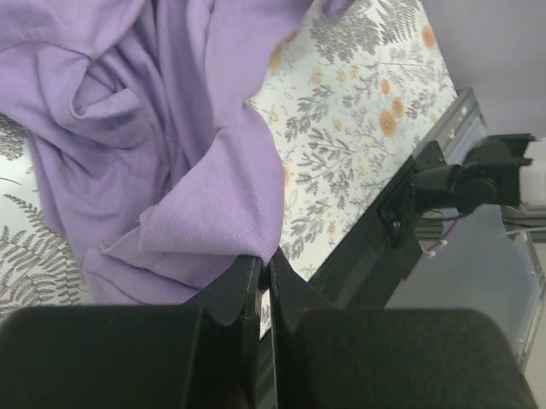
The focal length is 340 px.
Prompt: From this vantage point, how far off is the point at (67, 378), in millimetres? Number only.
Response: 30

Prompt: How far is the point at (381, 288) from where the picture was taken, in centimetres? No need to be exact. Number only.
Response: 45

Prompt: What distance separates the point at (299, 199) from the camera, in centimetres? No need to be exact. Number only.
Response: 38

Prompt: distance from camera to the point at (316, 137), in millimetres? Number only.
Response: 396

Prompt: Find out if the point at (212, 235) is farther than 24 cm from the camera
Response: No.

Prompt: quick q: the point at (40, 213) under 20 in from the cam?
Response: Yes.

